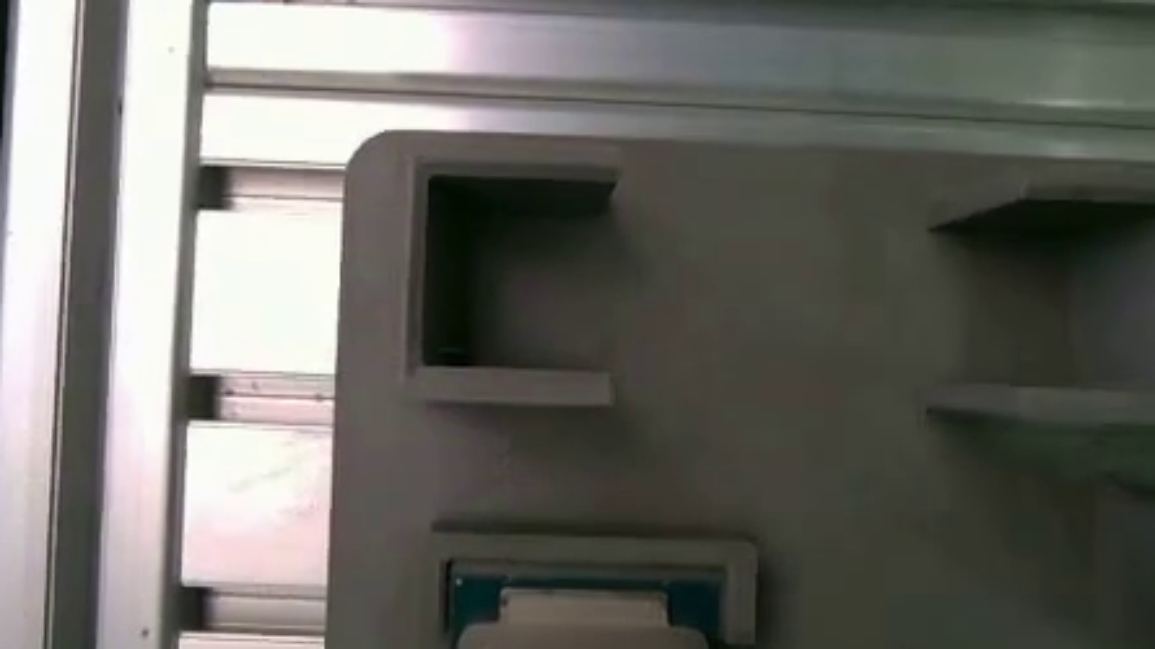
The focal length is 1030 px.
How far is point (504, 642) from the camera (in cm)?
17.0
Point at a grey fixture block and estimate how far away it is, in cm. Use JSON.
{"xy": [1104, 284], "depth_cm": 17.8}
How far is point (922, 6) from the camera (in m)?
0.199
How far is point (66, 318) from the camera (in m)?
0.193
